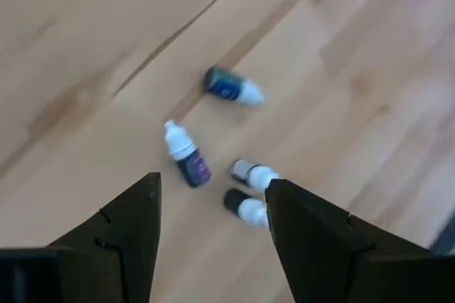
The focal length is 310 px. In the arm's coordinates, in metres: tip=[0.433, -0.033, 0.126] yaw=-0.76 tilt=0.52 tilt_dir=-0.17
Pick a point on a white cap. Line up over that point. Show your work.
White cap: at (251, 97)
Where the gripper would land: (134, 153)
Gap right in the image ≈ 0.079 m
Gap up in the image ≈ 0.038 m
Image right, in the arm's axes = (cos(yaw), sin(yaw)) = (cos(-0.76), sin(-0.76)) = (0.725, -0.689)
Image up, in the arm's axes = (-sin(yaw), cos(yaw)) = (0.689, 0.725)
Move = gap right × image right + gap up × image up = 0.079 × (0.725, -0.689) + 0.038 × (0.689, 0.725) = (0.083, -0.027) m
Goal = tip + move = (0.433, -0.033) + (0.083, -0.027) = (0.516, -0.060) m
Length of the move = √(0.083² + (-0.027)²) = 0.087 m
Lined up already (within 0.02 m)? 0.087 ≥ 0.02, so no
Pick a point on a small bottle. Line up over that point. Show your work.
Small bottle: at (183, 151)
Where the gripper would land: (134, 153)
Gap right in the image ≈ 0.028 m
Gap up in the image ≈ 0.002 m
Image right, in the arm's axes = (cos(yaw), sin(yaw)) = (cos(-0.76), sin(-0.76)) = (0.725, -0.689)
Image up, in the arm's axes = (-sin(yaw), cos(yaw)) = (0.689, 0.725)
Move = gap right × image right + gap up × image up = 0.028 × (0.725, -0.689) + 0.002 × (0.689, 0.725) = (0.022, -0.018) m
Goal = tip + move = (0.433, -0.033) + (0.022, -0.018) = (0.455, -0.051) m
Length of the move = √(0.022² + (-0.018)²) = 0.028 m
Lined up already (within 0.02 m)? 0.028 ≥ 0.02, so no
